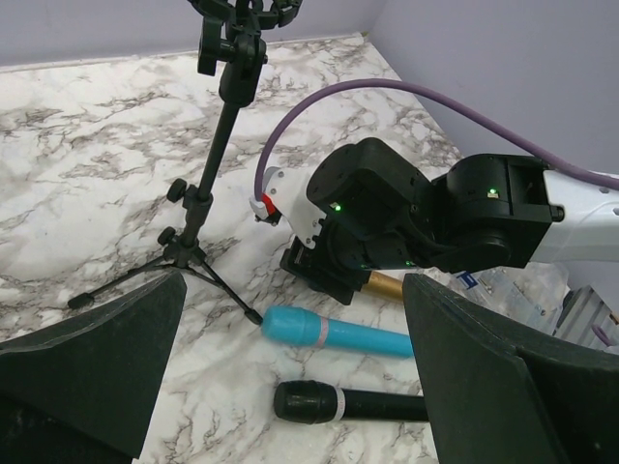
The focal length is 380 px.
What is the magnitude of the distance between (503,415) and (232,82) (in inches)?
7.92

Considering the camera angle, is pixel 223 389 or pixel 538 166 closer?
pixel 538 166

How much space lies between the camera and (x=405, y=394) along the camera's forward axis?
463 millimetres

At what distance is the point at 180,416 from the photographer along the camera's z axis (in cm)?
37.8

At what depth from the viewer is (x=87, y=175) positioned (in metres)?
0.451

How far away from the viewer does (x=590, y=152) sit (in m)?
0.672

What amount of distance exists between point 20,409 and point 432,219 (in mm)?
274

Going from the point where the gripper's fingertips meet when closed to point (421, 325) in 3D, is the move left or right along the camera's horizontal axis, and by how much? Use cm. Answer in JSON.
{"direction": "right", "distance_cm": 4.3}

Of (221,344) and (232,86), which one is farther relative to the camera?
(221,344)

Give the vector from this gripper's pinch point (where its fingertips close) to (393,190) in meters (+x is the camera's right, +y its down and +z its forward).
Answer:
(0.065, -0.052, 0.124)

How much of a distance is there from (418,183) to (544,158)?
0.095 meters

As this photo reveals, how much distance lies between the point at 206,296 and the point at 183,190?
0.166m

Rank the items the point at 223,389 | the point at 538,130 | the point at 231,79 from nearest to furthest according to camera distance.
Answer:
the point at 231,79 < the point at 223,389 < the point at 538,130

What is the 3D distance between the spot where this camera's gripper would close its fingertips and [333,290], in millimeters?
271

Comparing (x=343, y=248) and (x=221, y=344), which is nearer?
(x=343, y=248)

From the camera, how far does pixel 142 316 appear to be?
11.2 centimetres

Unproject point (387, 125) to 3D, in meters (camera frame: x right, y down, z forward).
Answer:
(0.149, -0.221, 0.748)

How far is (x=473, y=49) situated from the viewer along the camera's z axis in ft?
2.464

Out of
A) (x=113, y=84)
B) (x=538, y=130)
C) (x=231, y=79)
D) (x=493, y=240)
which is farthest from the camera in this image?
(x=538, y=130)

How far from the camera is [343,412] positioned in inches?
16.24

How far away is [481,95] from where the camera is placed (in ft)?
2.531

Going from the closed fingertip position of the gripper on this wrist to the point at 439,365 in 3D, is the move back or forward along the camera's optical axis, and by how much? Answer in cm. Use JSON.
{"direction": "back", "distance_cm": 3.9}

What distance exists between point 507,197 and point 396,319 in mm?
316

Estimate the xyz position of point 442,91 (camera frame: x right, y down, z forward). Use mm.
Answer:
(287, -320, 827)

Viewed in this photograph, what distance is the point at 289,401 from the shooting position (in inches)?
15.33

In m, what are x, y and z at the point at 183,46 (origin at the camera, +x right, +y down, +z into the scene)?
(-0.210, -0.309, 0.612)

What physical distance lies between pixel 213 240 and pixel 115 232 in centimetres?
11.2
